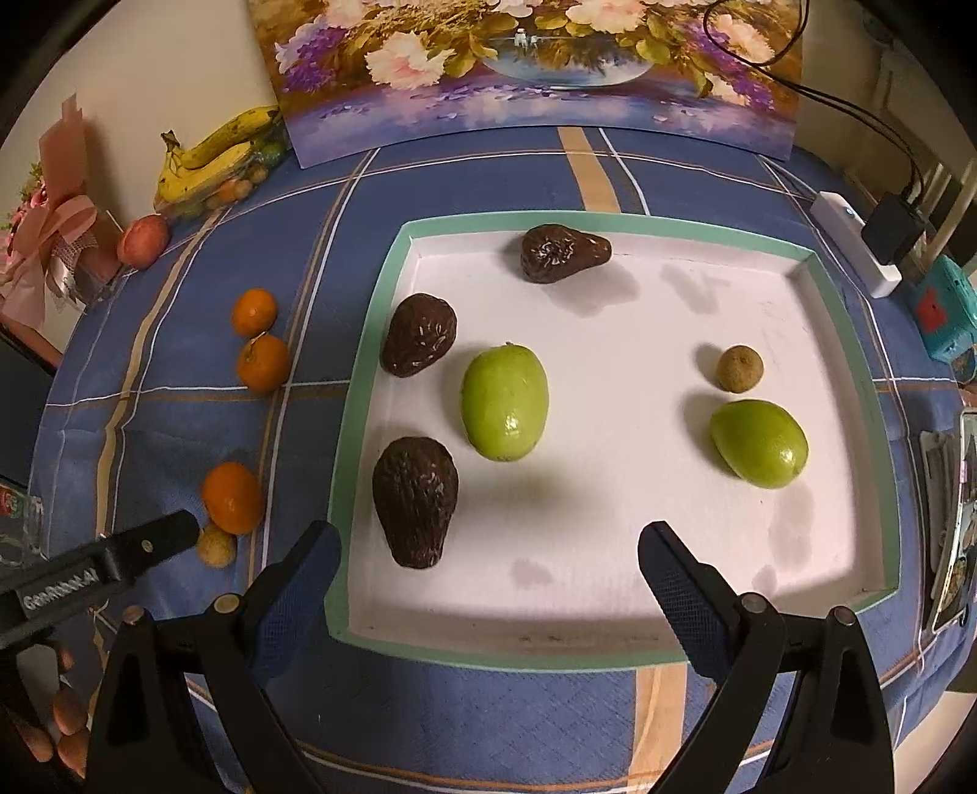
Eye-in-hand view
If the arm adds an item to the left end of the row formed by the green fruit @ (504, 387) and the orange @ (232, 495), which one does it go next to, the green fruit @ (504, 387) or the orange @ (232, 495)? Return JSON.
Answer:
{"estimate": "the orange"}
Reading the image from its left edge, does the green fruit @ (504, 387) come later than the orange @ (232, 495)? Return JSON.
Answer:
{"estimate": "yes"}
